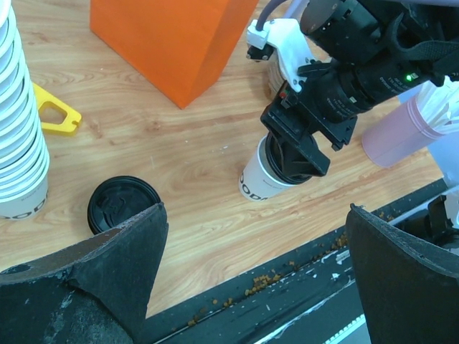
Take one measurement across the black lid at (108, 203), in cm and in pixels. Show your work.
Physical size: about 8.4 cm
Edge pixels: (87, 215), (147, 183)
Apparent size = sqrt((147 - 87)^2 + (215 - 183)^2) = 68 px
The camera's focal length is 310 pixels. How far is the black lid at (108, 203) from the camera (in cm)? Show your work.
Depth = focal length * physical size / apparent size = 310 * 8.4 / 68 = 38.3 cm
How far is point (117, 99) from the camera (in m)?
0.504
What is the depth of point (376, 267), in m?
0.112
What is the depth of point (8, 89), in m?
0.189
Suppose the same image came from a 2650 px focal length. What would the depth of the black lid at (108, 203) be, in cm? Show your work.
Depth = focal length * physical size / apparent size = 2650 * 8.4 / 68 = 327.4 cm
